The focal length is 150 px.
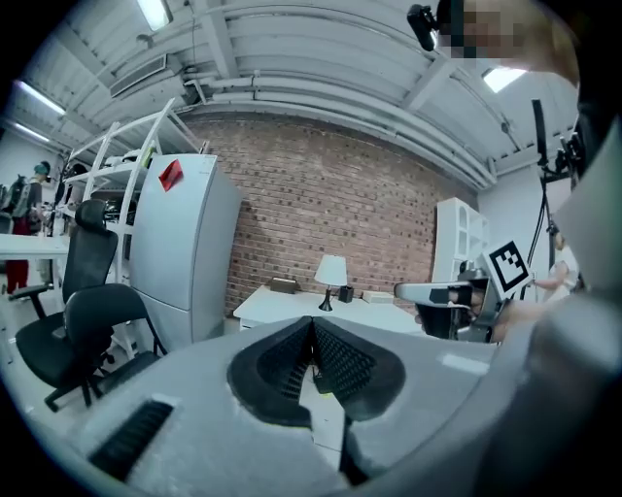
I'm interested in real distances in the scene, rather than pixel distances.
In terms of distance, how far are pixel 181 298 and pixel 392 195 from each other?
1.955m

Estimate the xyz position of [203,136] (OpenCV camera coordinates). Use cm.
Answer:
(-120.7, -124.4, 121.5)

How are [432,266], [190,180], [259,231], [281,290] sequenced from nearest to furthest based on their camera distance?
[190,180], [281,290], [259,231], [432,266]

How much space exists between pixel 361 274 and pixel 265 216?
3.422 feet

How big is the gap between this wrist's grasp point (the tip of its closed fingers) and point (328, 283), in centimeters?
79.0

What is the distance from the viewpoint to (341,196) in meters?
1.359

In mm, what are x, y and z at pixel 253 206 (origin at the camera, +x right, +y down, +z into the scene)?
(-520, -361, 1269)

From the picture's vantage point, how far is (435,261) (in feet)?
4.533

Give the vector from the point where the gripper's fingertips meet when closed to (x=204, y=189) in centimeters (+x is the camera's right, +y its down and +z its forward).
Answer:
(-55.4, -34.4, 52.9)

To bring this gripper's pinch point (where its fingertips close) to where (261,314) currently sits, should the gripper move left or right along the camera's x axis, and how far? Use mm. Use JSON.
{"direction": "left", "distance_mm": 263}

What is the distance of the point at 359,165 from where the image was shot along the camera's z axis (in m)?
1.389

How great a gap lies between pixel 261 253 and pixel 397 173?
1.697m

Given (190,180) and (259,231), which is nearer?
(190,180)

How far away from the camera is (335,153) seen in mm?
1365

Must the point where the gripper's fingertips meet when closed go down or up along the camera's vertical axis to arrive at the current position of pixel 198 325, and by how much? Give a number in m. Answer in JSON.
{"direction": "down", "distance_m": 0.453}

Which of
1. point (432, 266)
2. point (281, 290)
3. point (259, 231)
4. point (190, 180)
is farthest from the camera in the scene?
point (432, 266)

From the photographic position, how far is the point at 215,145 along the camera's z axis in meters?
1.231

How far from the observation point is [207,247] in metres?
0.781

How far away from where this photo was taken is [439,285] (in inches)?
5.78

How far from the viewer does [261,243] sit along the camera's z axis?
127.2 cm

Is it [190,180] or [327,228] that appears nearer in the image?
[190,180]

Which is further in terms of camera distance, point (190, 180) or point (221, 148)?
point (221, 148)

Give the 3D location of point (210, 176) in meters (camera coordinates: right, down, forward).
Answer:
(-0.527, -0.369, 0.647)

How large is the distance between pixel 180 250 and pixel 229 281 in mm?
686

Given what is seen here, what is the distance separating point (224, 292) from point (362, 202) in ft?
5.039

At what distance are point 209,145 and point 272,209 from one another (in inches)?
41.06

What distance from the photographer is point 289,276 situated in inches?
50.83
